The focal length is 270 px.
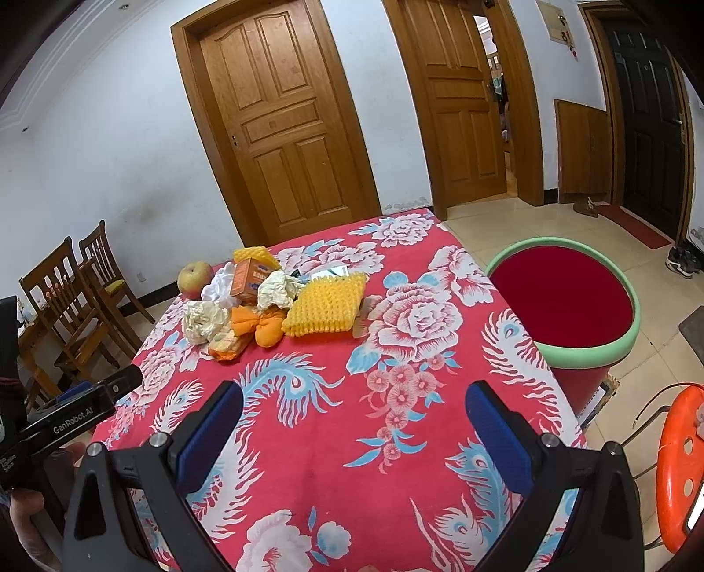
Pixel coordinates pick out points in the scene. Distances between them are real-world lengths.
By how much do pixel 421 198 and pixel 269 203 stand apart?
108.1 centimetres

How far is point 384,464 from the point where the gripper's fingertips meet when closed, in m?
0.080

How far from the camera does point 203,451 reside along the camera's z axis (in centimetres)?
7.0

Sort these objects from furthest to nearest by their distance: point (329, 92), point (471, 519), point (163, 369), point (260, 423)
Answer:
1. point (329, 92)
2. point (163, 369)
3. point (260, 423)
4. point (471, 519)

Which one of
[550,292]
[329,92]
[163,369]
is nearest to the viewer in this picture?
[163,369]

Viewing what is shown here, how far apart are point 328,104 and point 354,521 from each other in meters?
1.948

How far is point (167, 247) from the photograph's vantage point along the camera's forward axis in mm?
1729

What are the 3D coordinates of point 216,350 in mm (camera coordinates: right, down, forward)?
(-154, 50, 275)

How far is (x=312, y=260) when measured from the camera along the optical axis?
43.9 cm

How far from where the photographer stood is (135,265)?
177.2 centimetres

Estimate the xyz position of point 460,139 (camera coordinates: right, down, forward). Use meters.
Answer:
(0.818, -1.257, 1.647)

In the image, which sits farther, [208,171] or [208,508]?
[208,171]

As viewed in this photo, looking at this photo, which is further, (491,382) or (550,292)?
(550,292)

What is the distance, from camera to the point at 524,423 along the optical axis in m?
0.071

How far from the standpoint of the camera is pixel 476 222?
1629mm

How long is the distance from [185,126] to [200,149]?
0.223m

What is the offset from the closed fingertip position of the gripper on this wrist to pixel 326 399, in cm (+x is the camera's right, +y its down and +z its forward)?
(-2.3, 4.2, 8.6)

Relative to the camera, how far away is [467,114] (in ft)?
5.038

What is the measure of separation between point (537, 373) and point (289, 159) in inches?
74.91

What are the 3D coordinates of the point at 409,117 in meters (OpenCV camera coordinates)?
(0.344, -1.142, 1.328)

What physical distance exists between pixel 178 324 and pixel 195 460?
0.415 meters

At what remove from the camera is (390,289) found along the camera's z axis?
31.9 centimetres

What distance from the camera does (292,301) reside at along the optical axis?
12.19 inches

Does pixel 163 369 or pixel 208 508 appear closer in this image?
pixel 208 508

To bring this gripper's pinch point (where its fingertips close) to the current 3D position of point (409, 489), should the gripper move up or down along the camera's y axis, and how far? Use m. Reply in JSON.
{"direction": "down", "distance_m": 0.081}

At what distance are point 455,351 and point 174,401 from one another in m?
0.306

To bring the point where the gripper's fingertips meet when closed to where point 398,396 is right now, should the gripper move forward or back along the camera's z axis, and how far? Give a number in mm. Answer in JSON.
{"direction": "forward", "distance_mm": 73}
